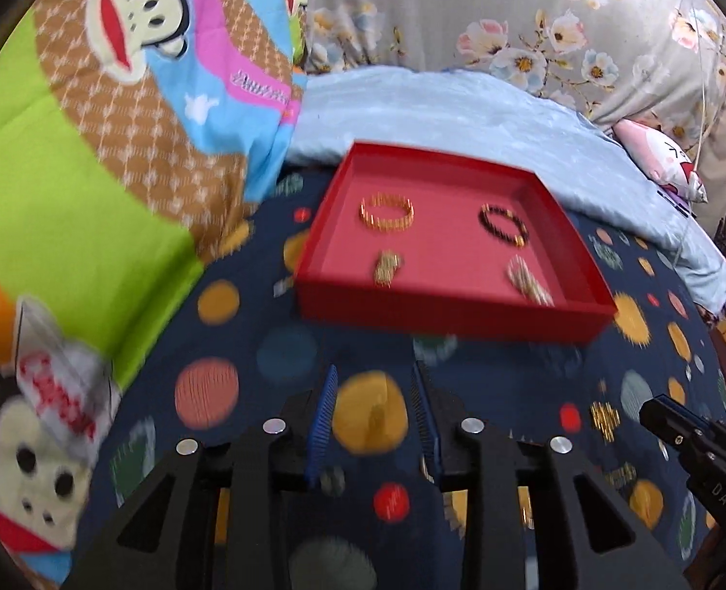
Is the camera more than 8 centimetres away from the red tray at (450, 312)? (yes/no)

Yes.

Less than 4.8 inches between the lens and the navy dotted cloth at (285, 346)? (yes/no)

No.

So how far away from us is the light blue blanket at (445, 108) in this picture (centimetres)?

Around 55.7 centimetres.

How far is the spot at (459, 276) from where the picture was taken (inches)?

Around 10.0 inches.

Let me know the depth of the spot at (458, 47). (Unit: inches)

Around 29.4 inches.

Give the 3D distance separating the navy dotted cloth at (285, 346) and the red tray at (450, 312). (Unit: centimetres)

Around 11.3 centimetres.

